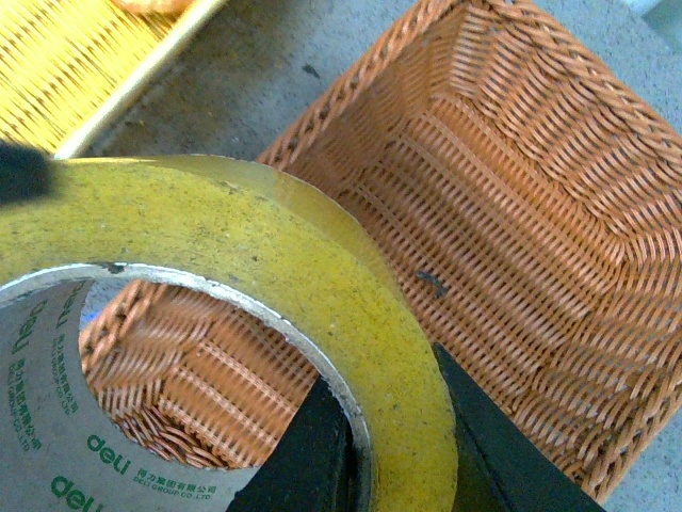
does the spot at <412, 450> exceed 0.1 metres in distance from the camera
nope
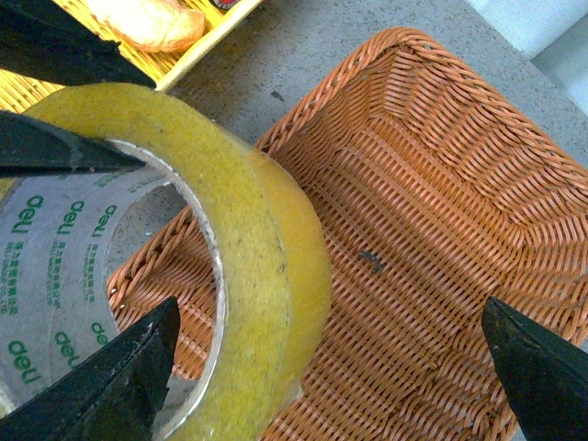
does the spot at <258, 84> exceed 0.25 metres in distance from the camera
yep
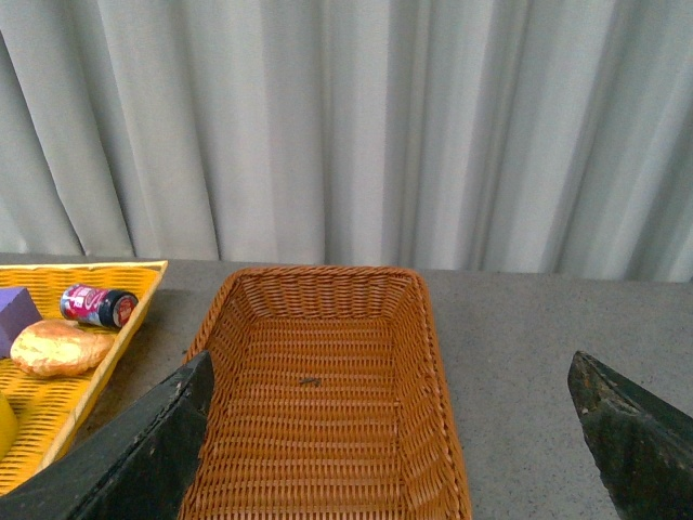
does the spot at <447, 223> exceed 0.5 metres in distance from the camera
yep
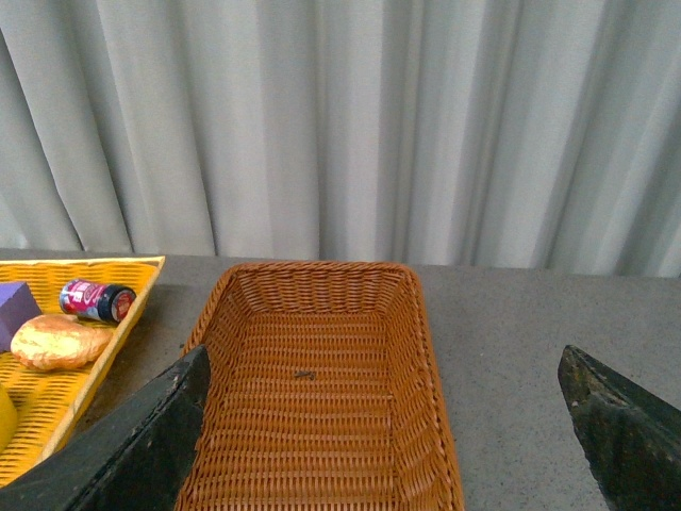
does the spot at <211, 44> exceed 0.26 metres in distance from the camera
yep
